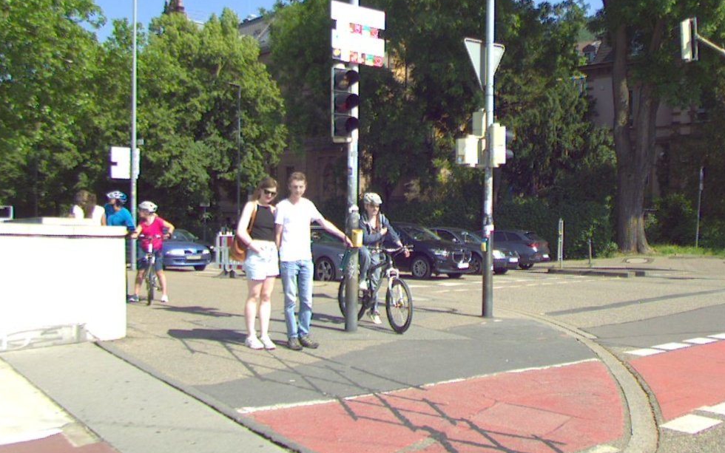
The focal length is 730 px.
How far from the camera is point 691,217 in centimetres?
3374

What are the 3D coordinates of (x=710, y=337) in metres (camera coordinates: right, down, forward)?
(4.55, 1.39, 9.43)

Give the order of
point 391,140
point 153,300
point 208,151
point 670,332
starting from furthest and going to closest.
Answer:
1. point 208,151
2. point 391,140
3. point 153,300
4. point 670,332

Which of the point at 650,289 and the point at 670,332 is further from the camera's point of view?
the point at 650,289

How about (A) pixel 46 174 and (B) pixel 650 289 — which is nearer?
(B) pixel 650 289

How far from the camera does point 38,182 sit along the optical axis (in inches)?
2798

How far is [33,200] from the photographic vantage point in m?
67.4

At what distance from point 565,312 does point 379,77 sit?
68.2 ft

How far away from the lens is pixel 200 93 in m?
45.7

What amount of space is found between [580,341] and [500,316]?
6.91ft

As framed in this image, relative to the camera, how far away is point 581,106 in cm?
4294

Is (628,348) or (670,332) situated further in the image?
(670,332)

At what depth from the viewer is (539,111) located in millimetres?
43509

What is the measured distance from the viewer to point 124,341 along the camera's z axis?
24.1 feet

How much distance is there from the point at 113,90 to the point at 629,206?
21873 millimetres

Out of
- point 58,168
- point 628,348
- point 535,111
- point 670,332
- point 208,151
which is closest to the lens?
point 628,348

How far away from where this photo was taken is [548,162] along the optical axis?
4226cm

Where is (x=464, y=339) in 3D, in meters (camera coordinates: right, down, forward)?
(1.22, 1.31, 8.76)

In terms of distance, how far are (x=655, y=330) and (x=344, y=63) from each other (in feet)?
18.1

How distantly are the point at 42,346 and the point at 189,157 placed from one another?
130 feet

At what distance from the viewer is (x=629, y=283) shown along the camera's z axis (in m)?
18.5

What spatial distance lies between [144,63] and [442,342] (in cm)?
2554

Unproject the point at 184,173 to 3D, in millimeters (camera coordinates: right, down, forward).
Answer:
(-10819, -3107, 45170)
